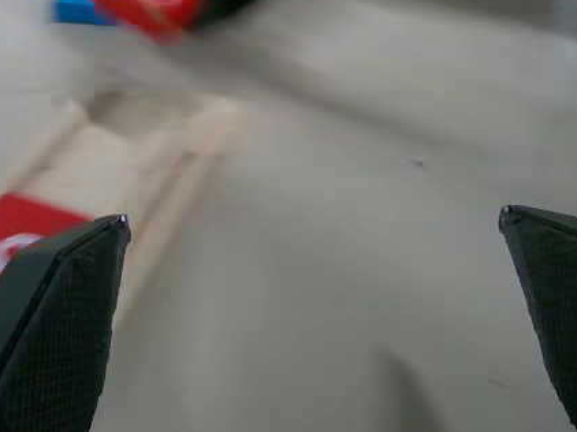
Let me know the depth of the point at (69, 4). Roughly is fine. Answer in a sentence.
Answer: The point at (69, 4) sits 23 centimeters from the camera.
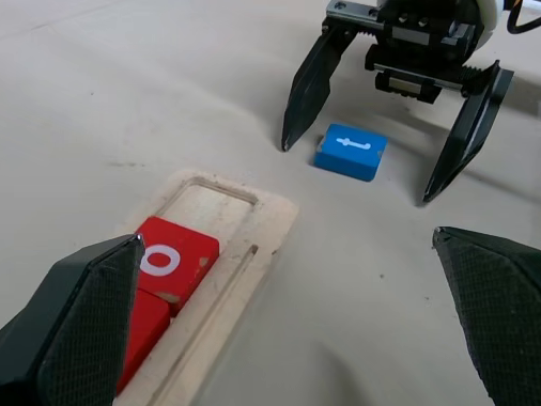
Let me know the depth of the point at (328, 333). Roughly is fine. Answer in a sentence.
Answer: The point at (328, 333) sits 15 centimeters from the camera.
